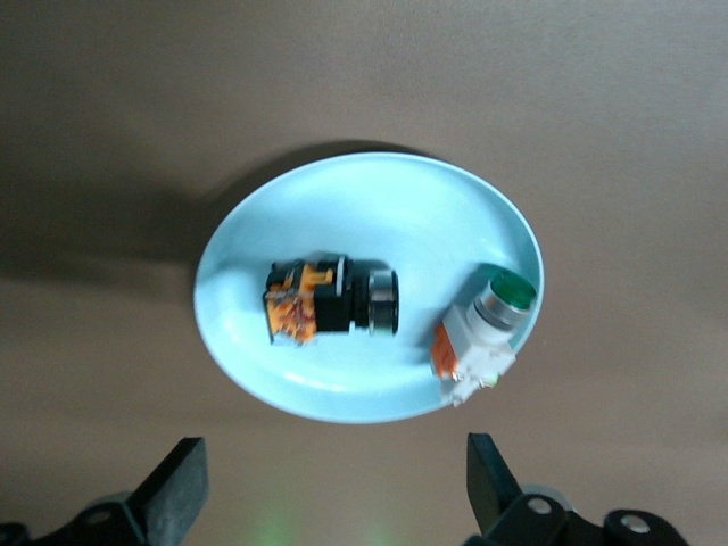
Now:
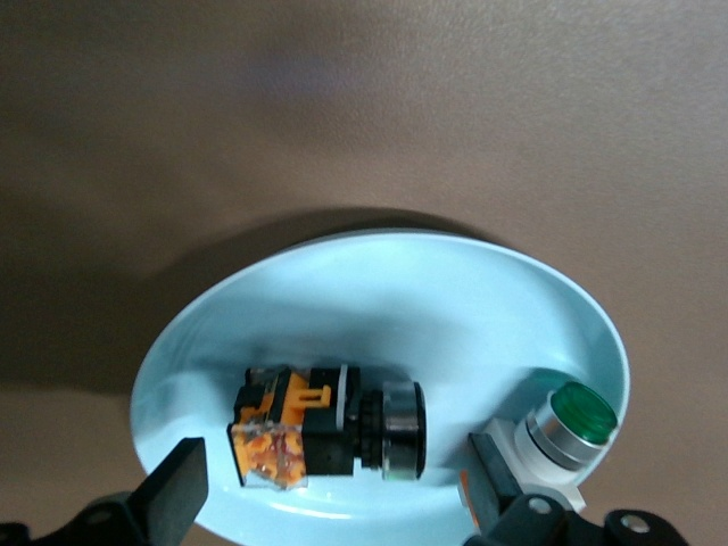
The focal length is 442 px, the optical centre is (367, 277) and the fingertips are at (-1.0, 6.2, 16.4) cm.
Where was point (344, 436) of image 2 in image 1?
[342, 300]
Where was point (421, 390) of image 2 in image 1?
[396, 274]
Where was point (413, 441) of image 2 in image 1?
[389, 306]
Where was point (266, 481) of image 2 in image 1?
[288, 339]
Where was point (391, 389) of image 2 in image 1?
[375, 274]
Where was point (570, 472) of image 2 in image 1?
[504, 332]
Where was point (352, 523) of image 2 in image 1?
[349, 394]
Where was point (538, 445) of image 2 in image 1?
[482, 315]
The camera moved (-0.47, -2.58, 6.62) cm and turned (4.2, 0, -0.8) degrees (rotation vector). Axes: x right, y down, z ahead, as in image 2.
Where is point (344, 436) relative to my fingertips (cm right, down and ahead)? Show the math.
Same point in image 1: (342, 300)
Lens distortion: small
Without the rotation = (342, 300) rotated by (-4.2, 0, 0.8) degrees = (341, 332)
Parallax in y = 332 - 436 = -104 px
Pixels from centre = 332 - 277 = 55 px
Depth = (focal length * move down - pixels from centre * move ahead) / parallax = (442 * (-2.58) - 55 * 6.62) / (-104) = (-1140.36 - 364.1) / (-104) = -1504.46 / (-104) = 14.5 cm
Right of the camera = (x - centre x) * depth / focal length = (344 - 367) * 14.5 / 442 = -0.8 cm
Down from the camera = (y - centre y) * depth / focal length = (436 - 277) * 14.5 / 442 = 5.2 cm
Offset = (right, down, depth) - fingertips = (-0.8, 5.2, 14.5) - (-1.0, 6.2, 16.4) = (0.2, -1.0, -1.9) cm
Between the fingers? maybe
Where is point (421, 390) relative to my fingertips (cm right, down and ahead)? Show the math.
Same point in image 1: (396, 274)
Lens distortion: small
Without the rotation = (396, 274) rotated by (-4.2, 0, 0.8) degrees = (396, 307)
Parallax in y = 307 - 390 = -83 px
Pixels from centre = 307 - 277 = 30 px
Depth = (focal length * move down - pixels from centre * move ahead) / parallax = (442 * (-2.58) - 30 * 6.62) / (-83) = (-1140.36 - 198.6) / (-83) = -1338.96 / (-83) = 16.1 cm
Right of the camera = (x - centre x) * depth / focal length = (421 - 367) * 16.1 / 442 = 2.0 cm
Down from the camera = (y - centre y) * depth / focal length = (390 - 277) * 16.1 / 442 = 4.1 cm
Offset = (right, down, depth) - fingertips = (2.0, 4.1, 16.1) - (-1.0, 6.2, 16.4) = (3.0, -2.1, -0.3) cm
Between the fingers? no
